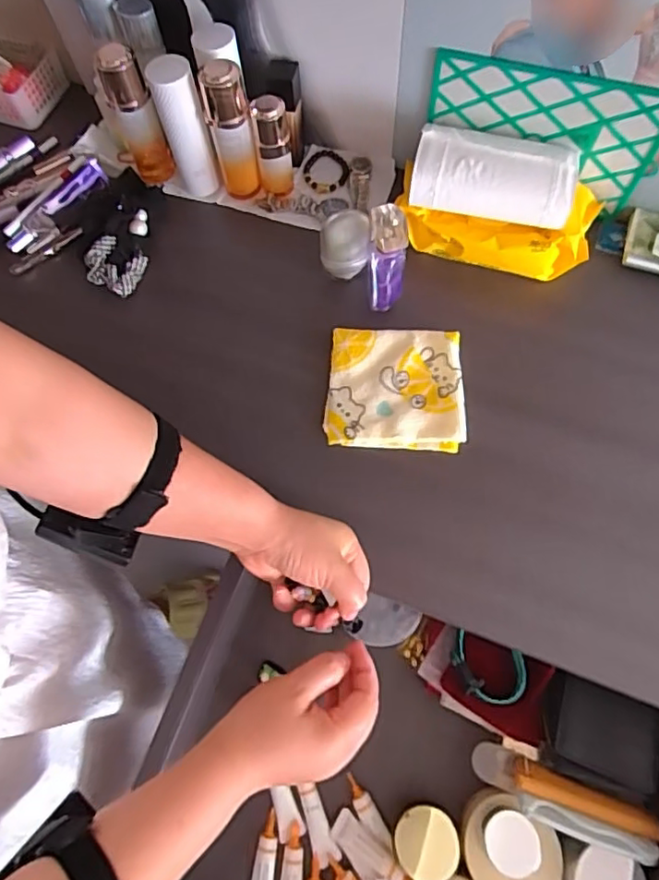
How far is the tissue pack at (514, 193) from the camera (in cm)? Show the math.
Endpoints: (405, 169), (598, 215)
True size ≈ 20.5 cm
Apparent size = √((598 − 405)² + (215 − 169)²) = 198 px
Focal length ≈ 590 px
Depth = focal length × true size ÷ apparent size = 590 × 20.5 ÷ 198 = 61.1 cm
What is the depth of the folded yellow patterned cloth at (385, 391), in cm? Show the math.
Endpoints: (326, 397), (464, 397)
True size ≈ 13.5 cm
Apparent size = 464 − 326 = 138 px
Depth = focal length × true size ÷ apparent size = 590 × 13.5 ÷ 138 = 57.7 cm
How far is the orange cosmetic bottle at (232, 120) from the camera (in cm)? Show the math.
Endpoints: (217, 59), (244, 199)
True size ≈ 15.5 cm
Apparent size = √((244 − 217)² + (199 − 59)²) = 143 px
Depth = focal length × true size ÷ apparent size = 590 × 15.5 ÷ 143 = 64.0 cm
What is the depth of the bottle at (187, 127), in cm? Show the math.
Endpoints: (161, 55), (211, 200)
True size ≈ 17.0 cm
Apparent size = √((211 − 161)² + (200 − 55)²) = 153 px
Depth = focal length × true size ÷ apparent size = 590 × 17.0 ÷ 153 = 65.6 cm
